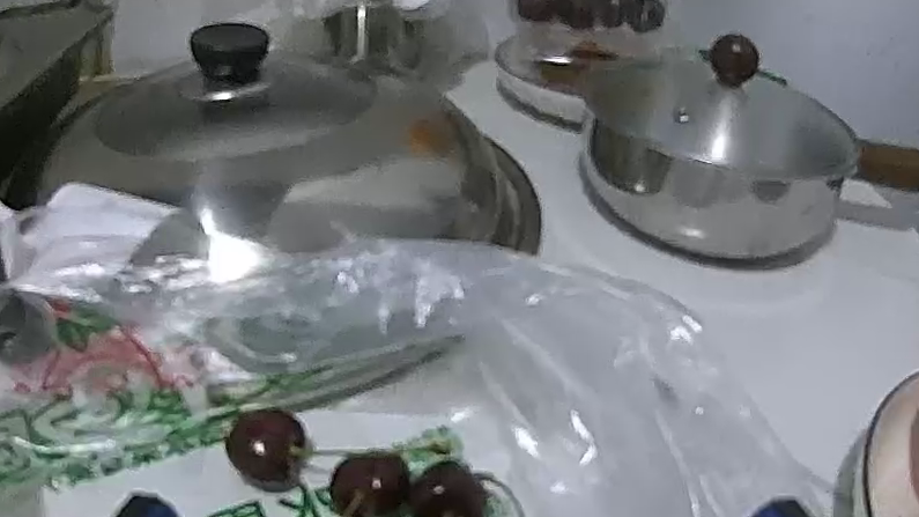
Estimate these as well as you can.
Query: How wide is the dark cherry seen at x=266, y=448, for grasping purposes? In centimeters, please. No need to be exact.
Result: Around 3 centimeters
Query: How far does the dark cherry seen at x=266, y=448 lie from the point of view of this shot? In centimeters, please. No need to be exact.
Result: Around 23 centimeters
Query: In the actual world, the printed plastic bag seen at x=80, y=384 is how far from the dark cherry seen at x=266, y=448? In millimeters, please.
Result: Around 81 millimeters
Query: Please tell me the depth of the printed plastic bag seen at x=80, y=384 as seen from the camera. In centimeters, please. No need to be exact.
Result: Around 24 centimeters
